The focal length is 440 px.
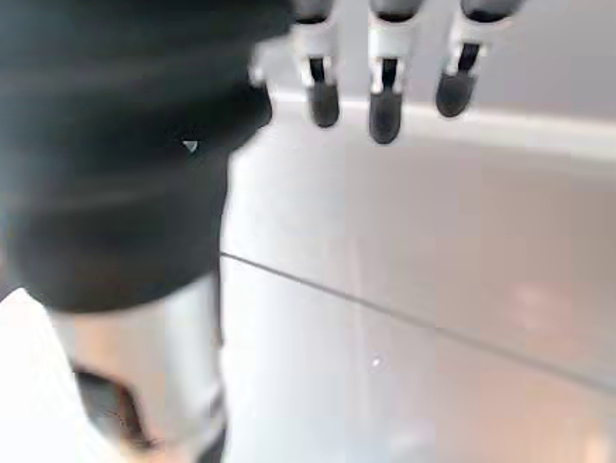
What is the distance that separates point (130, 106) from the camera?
0.054 m

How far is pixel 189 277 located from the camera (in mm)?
67

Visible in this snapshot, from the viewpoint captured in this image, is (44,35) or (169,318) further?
(169,318)

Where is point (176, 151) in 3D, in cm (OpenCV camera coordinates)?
(-1.7, -1.0, 5.8)

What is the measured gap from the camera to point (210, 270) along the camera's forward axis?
71 mm

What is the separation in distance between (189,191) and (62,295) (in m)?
0.022

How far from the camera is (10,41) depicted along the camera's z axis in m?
0.047

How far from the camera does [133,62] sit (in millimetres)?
51

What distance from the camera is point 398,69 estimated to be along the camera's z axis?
0.179m

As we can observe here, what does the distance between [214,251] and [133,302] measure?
0.014 metres

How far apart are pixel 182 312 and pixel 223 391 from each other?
0.025 metres

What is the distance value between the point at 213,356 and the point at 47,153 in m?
0.043

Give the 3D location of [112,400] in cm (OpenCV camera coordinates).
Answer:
(-3.1, 2.7, 7.2)

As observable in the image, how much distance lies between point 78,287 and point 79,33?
0.032 metres

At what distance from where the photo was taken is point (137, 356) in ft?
0.225

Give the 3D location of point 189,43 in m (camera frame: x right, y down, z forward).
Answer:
(-0.014, -0.022, 0.053)

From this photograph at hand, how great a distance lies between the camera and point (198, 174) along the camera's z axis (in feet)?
0.201

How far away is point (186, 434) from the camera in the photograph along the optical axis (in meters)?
0.079

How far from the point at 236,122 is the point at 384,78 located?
0.135 meters
